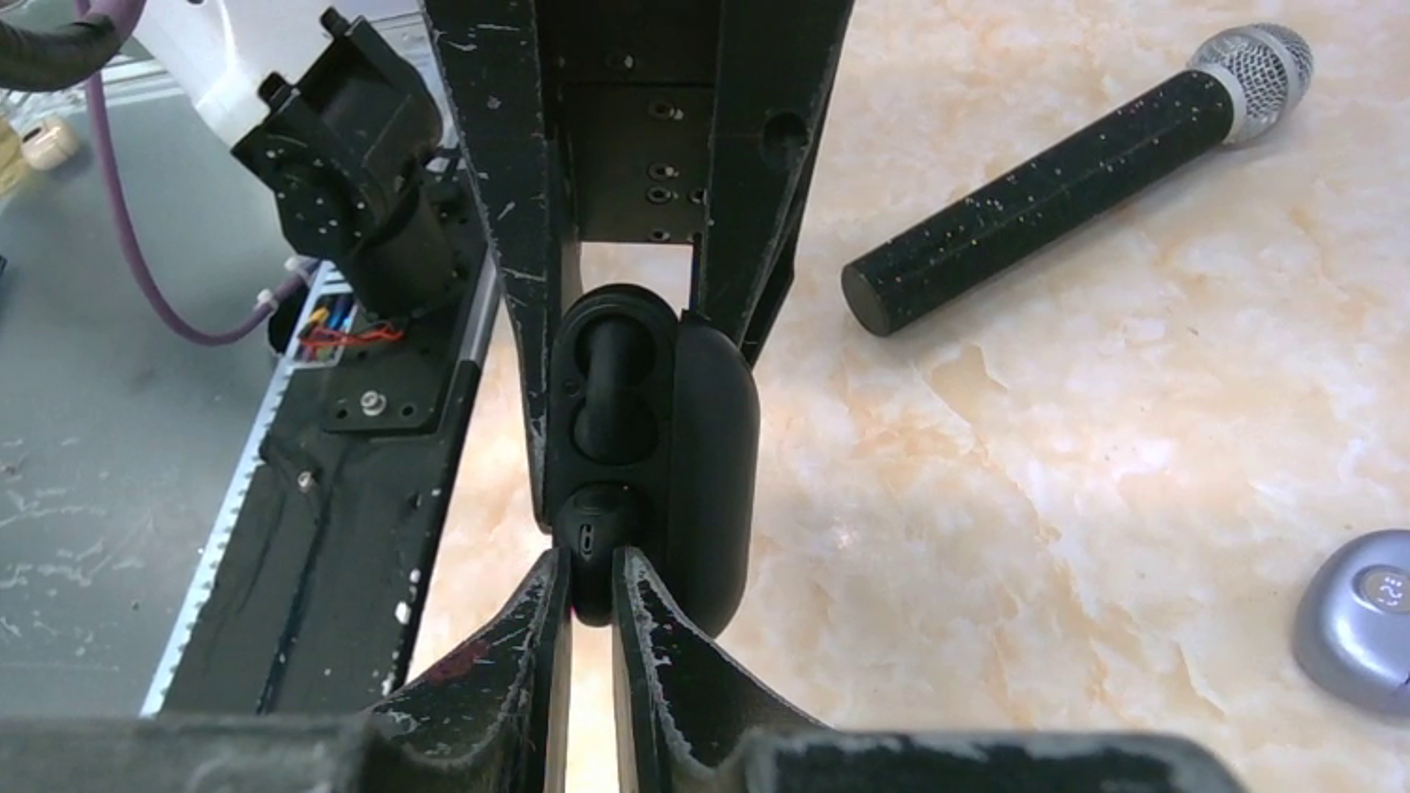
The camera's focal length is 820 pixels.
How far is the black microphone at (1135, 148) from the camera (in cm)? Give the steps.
Physical size ≈ 22.8 cm
Opposite edges: (860, 320), (1305, 43)
Size in pixels = √((1305 - 860)² + (320 - 43)²) = 524 px
Distance = focal length · physical size / size in pixels = 820 · 22.8 / 524 = 35.7 cm
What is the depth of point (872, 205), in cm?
43.5
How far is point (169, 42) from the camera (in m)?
0.332
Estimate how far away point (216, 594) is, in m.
0.405
